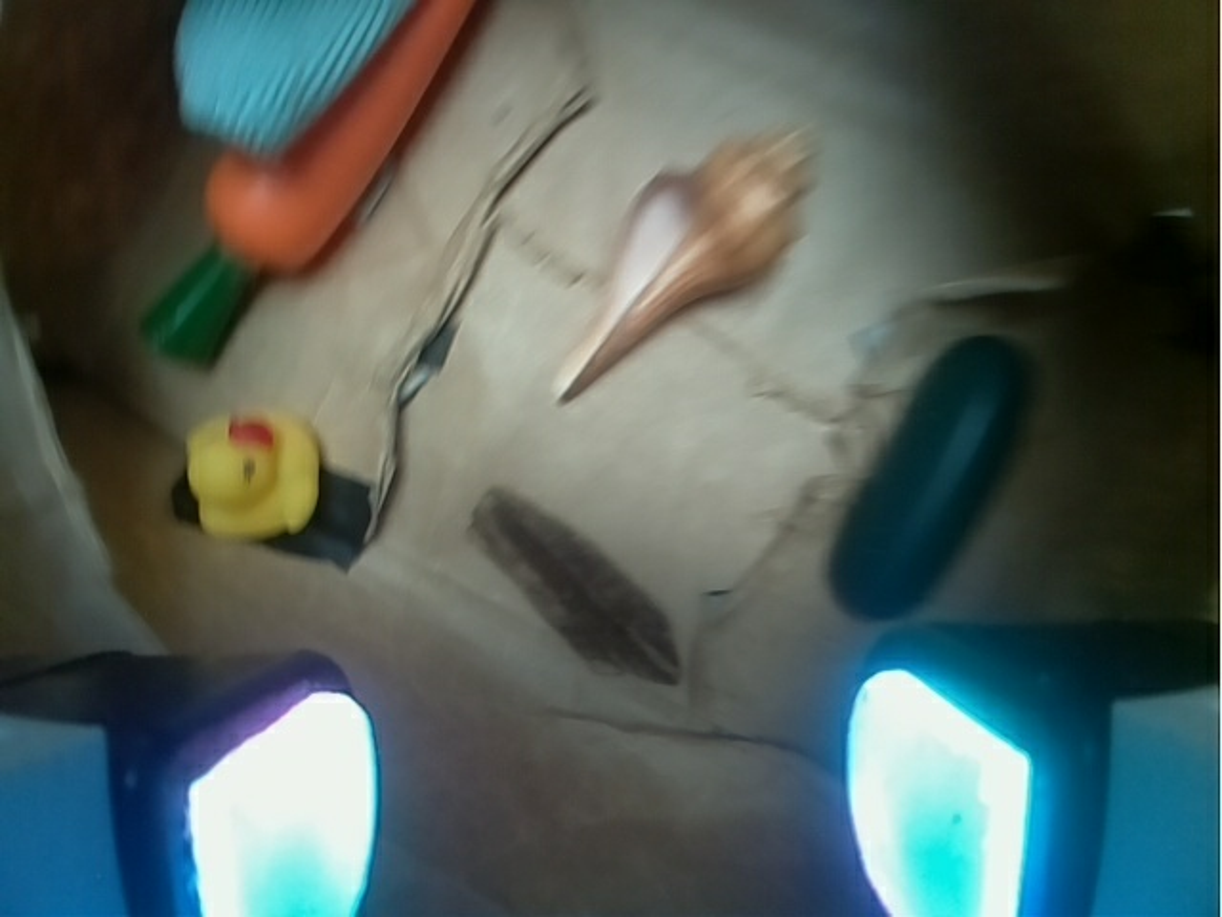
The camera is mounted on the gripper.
**Between the brown paper and the seashell, what's closest to the camera?**
seashell

**Between the wood chip and the green bar, what's closest to the camera?**
green bar

**Longest visible extent of the green bar in mm? Number only.**
74

**What's the biggest dimension of the wood chip in mm? Number only.**
72

**Measure the width of the green bar from the image. In mm, please. Number only.**
26

**Planning a pinch grasp: is the wood chip narrower than the 50mm finger gap? Reply YES or NO.**
YES.

